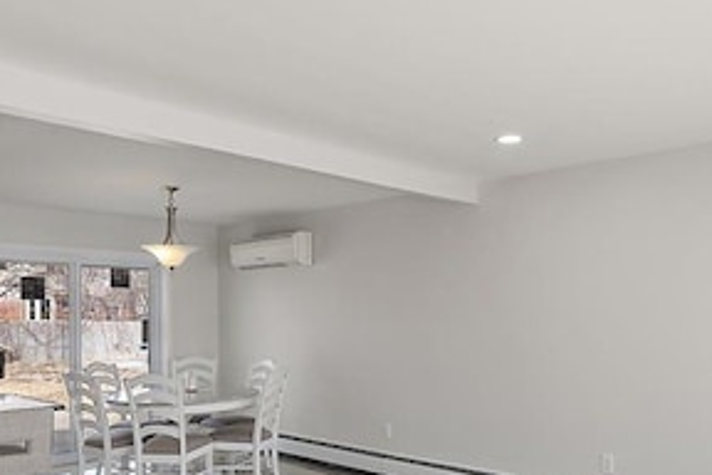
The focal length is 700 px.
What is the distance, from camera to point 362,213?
6.28 meters

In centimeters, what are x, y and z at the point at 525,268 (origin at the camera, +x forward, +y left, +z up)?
(499, -123, -24)

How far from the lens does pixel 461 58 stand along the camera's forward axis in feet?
9.43

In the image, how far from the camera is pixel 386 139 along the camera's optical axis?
413cm

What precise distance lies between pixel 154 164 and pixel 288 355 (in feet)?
8.89

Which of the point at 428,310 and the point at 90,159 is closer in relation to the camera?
the point at 90,159

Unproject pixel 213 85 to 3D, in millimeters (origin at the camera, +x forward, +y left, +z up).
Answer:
(3223, 616, 645)

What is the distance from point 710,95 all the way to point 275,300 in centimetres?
476

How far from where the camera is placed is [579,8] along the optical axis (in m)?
2.41

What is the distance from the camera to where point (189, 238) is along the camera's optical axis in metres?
7.64

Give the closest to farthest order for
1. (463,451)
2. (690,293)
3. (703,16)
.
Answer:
1. (703,16)
2. (690,293)
3. (463,451)

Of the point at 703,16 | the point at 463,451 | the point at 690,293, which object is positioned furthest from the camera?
the point at 463,451

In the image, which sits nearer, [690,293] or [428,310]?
[690,293]

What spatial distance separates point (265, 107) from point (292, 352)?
3.77 m

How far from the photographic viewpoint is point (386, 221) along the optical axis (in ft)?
19.9

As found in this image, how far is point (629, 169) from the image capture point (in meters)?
4.48

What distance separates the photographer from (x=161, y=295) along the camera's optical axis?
745 centimetres

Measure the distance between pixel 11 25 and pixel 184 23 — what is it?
620mm

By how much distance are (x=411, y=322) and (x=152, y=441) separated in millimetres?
2241

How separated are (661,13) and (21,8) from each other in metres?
2.15

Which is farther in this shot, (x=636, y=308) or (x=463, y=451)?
(x=463, y=451)

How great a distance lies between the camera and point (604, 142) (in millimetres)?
4113

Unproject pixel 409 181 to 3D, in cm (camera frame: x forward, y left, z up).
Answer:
(480, -37, 35)
